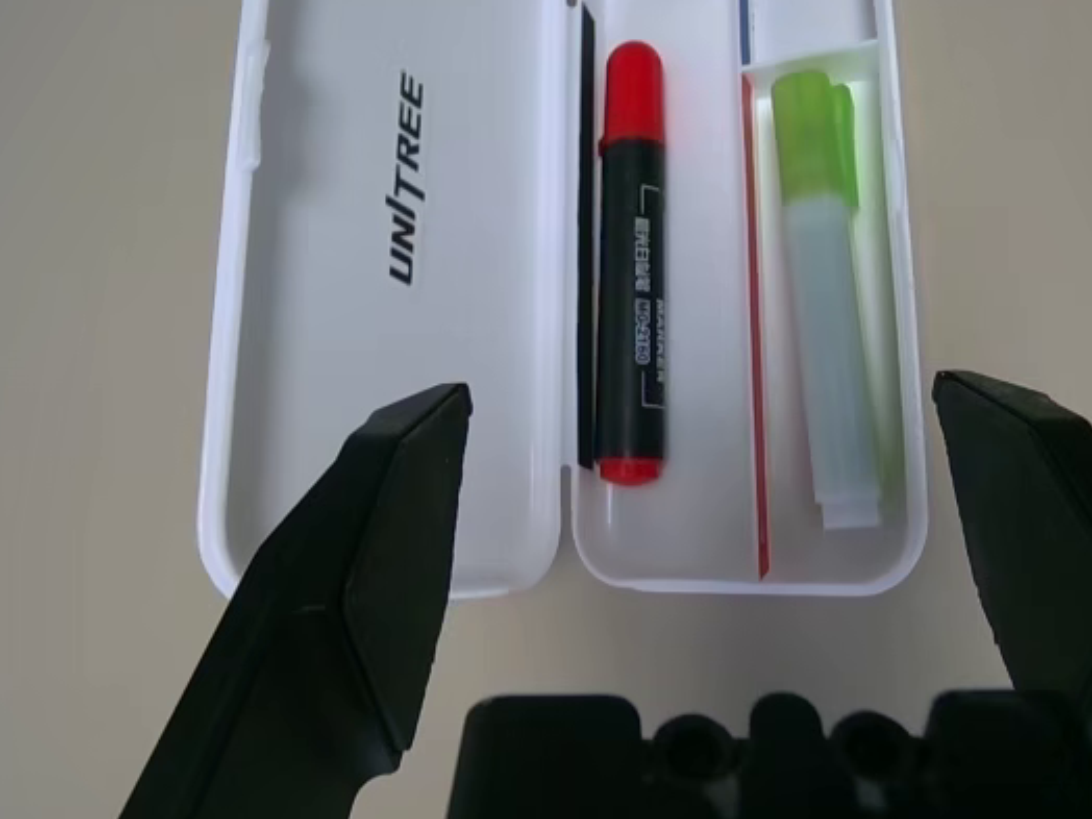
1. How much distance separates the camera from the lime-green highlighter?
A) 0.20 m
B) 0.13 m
A
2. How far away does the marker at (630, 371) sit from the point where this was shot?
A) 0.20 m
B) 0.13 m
A
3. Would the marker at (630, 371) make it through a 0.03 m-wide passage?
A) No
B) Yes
B
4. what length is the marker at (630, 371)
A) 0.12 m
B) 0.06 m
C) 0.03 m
A
